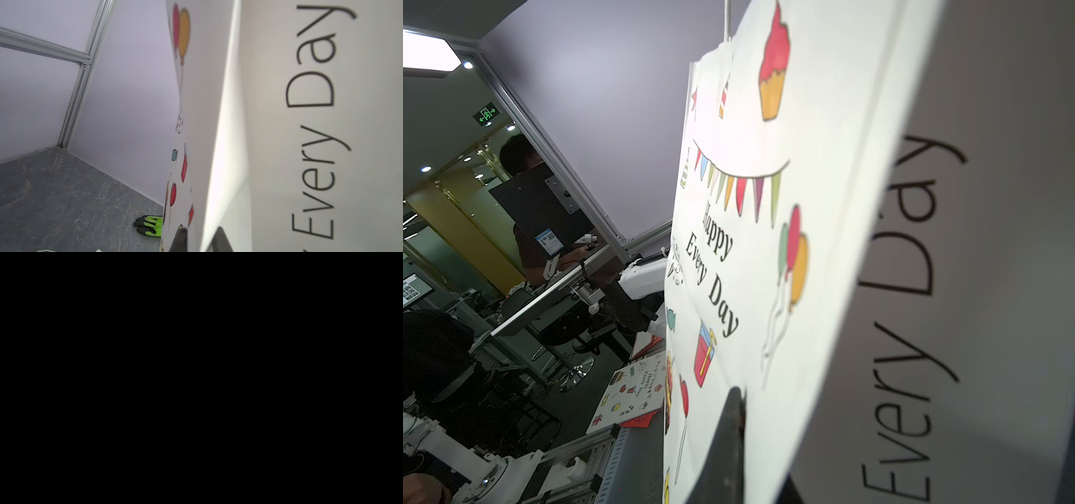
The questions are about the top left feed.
Prompt: Estimate the real-world distance between the point at (204,234) and the point at (3,152).
Response: 33 inches

Prompt: Work out how far the point at (167,82) is from the point at (51,5).
Response: 16 inches

Prompt: Estimate the real-world distance between the point at (121,192) and the point at (53,130).
Response: 15 inches

Prompt: From the camera, how far is the point at (51,5)?
Response: 21 inches

Prompt: Given the point at (204,234) and the point at (3,152), return the one closer to the camera.
Response: the point at (204,234)

Prompt: Range to the point at (53,130)?
Response: 29 inches

Prompt: Which is the far one, the point at (62,182) or the point at (121,192)?
Response: the point at (121,192)

